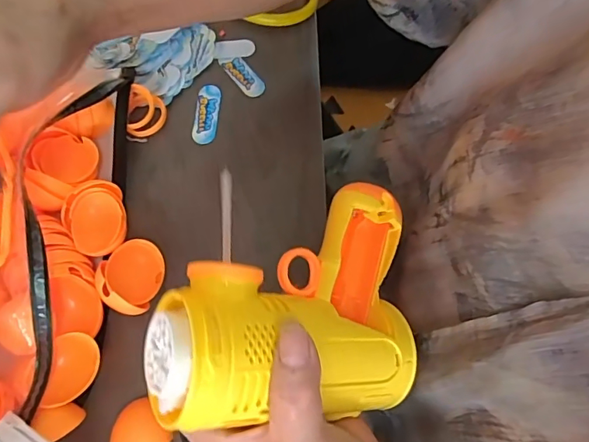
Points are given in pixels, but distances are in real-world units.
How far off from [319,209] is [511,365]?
16.9 cm

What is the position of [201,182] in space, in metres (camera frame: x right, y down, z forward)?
(-0.069, -0.028, 0.342)

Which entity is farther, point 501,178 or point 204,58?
point 204,58

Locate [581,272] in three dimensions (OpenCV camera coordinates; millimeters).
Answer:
(115, 21, 192)

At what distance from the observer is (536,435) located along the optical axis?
0.200 meters

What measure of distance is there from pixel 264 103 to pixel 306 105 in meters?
0.033

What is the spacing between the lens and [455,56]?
0.884ft

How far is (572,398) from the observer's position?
189 mm

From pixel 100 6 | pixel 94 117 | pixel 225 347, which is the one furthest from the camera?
pixel 94 117

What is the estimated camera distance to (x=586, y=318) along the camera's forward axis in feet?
0.605

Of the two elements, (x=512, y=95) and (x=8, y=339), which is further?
(x=8, y=339)

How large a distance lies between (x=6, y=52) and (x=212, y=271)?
0.385ft

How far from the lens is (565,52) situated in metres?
0.221

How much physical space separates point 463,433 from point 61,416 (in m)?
0.215

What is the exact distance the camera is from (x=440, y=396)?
0.250 meters

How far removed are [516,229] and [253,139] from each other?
206 mm

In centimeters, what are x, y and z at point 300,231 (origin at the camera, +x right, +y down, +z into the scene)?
(0.4, 0.7, 33.2)

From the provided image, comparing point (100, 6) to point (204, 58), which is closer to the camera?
point (100, 6)

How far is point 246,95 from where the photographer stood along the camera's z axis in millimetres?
370

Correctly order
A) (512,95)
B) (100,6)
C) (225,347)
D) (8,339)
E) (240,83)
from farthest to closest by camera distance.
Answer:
(240,83), (8,339), (512,95), (100,6), (225,347)

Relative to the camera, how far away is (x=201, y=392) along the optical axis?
7.10 inches

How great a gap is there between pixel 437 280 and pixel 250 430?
5.29 inches

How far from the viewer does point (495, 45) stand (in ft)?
0.817
